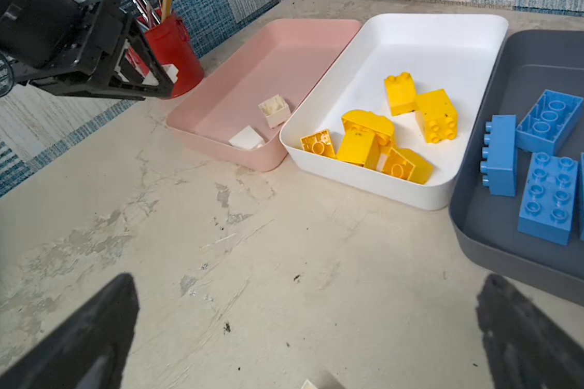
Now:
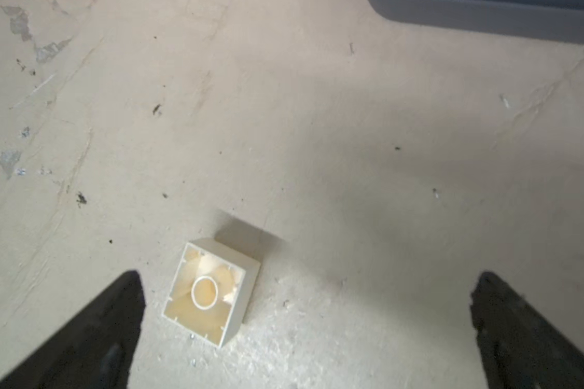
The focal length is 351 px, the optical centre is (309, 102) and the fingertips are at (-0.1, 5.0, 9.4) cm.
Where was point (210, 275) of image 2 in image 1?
out of view
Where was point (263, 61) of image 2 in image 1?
[379, 266]
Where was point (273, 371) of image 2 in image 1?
out of view
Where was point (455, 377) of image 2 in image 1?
out of view
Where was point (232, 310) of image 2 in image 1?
out of view
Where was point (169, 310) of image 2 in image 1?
out of view
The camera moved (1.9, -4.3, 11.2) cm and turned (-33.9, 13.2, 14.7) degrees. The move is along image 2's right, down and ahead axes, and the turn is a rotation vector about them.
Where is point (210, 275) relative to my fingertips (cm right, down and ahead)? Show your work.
In image 1: out of view, so can't triangulate
Depth by eye ≈ 15.7 cm
Right of the camera ≈ -4.4 cm
Down from the camera ≈ 7.3 cm
Offset = (right, down, depth) - fingertips = (-4.4, 7.3, 15.7) - (-0.1, 5.0, 9.4) = (-4.3, 2.3, 6.3) cm
Would closing now pinch that exact spot? no
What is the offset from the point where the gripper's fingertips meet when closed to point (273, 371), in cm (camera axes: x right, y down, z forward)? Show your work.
In image 1: out of view, so can't triangulate
Depth by eye ≈ 16.2 cm
Right of the camera ≈ -1.7 cm
Down from the camera ≈ 11.7 cm
Offset = (right, down, depth) - fingertips = (-1.7, 11.7, 16.2) - (-0.1, 5.0, 9.4) = (-1.6, 6.7, 6.8) cm
Would closing now pinch that exact spot? no
